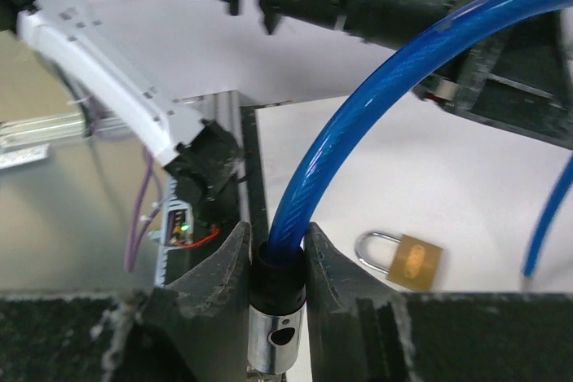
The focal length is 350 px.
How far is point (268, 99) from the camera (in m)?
0.756
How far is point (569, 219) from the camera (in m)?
0.454
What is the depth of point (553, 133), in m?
0.197
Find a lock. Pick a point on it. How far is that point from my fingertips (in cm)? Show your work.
Where the fingertips would meet: at (278, 229), depth ≈ 14.9 cm
Lock: at (412, 270), depth ≈ 41.6 cm
Ahead = object depth - fingertip depth = 41.6 - 14.9 = 26.7 cm
Right of the fingertips ≈ 15.9 cm
Down from the fingertips ≈ 8.1 cm
Distance = sqrt(ahead^2 + right^2 + down^2) = sqrt(26.7^2 + 15.9^2 + 8.1^2) = 32.1 cm
